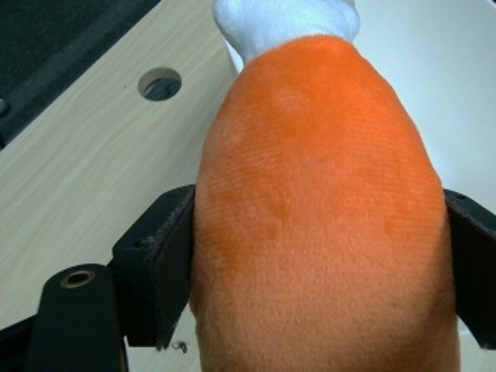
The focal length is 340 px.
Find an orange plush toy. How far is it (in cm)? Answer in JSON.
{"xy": [323, 284], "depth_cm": 6.4}
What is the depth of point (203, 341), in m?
0.072
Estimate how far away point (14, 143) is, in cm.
34.6
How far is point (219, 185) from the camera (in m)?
0.076
